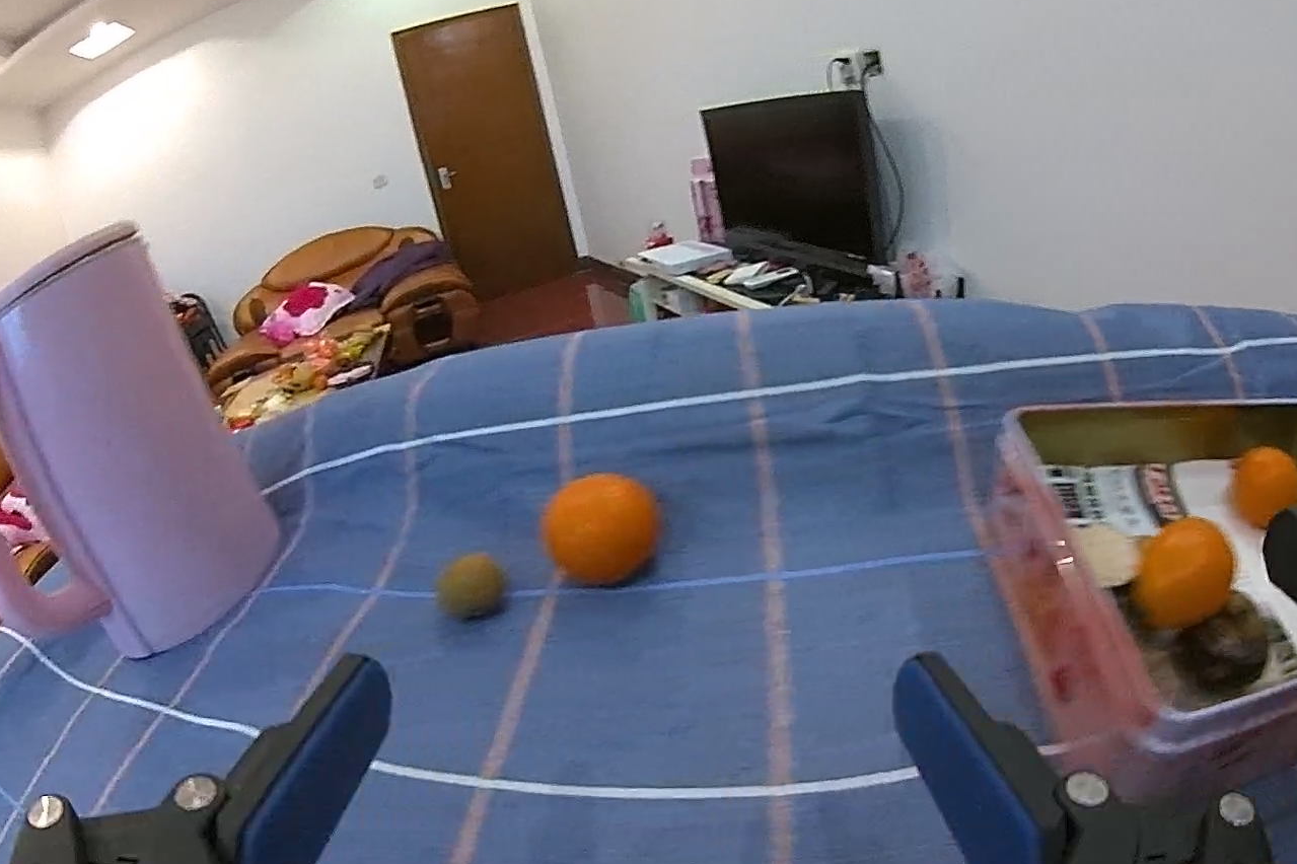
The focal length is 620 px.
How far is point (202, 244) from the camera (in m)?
3.126
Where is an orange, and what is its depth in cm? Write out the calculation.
Location: (602, 524)
Edge pixels: (542, 529), (659, 529)
Apparent size = 659 - 542 = 117 px
Real size ~ 4.6 cm
Depth = focal length * real size / apparent size = 620 * 4.6 / 117 = 24.4 cm
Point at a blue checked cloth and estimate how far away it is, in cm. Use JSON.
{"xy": [642, 854], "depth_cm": 14.8}
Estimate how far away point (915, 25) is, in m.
1.045
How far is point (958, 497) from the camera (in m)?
0.242
